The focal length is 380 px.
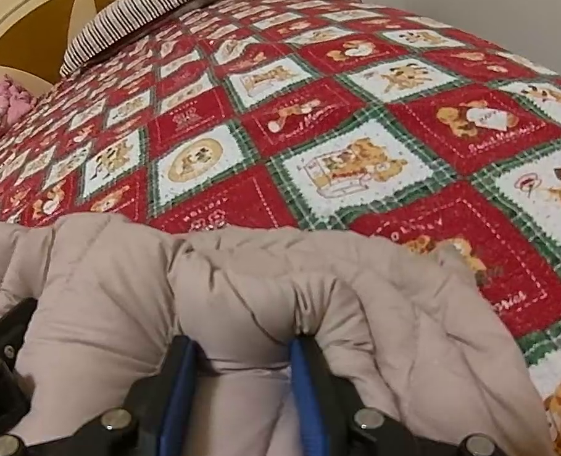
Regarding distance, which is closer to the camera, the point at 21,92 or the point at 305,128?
the point at 305,128

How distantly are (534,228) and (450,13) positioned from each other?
1.511 metres

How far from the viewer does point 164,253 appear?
0.134m

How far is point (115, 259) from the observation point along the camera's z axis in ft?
0.424

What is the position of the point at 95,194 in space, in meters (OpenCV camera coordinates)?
(-0.183, -0.035, 0.343)

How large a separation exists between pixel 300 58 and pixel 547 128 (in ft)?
0.916

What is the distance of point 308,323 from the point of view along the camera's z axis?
11.4 cm

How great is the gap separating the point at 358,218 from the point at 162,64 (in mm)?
614

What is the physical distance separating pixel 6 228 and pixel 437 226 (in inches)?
8.61

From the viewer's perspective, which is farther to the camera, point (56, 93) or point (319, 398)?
point (56, 93)

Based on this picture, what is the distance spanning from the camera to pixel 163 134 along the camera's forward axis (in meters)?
0.371

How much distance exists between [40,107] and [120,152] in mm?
990

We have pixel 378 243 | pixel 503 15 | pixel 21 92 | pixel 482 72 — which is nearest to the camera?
pixel 378 243

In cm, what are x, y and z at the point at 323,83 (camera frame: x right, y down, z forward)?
(4.0, -13.0, 32.2)

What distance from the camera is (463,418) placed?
89 mm

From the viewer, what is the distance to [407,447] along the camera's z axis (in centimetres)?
6.4

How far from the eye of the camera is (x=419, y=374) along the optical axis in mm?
102

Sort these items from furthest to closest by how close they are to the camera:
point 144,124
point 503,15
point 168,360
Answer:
point 503,15 → point 144,124 → point 168,360

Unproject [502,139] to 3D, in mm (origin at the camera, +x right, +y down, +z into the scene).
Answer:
(134, -55, 195)

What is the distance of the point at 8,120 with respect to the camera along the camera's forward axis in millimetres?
1065

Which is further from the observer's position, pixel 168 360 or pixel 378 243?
pixel 378 243

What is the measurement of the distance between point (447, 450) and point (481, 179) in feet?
0.488

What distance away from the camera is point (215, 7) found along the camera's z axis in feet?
3.371
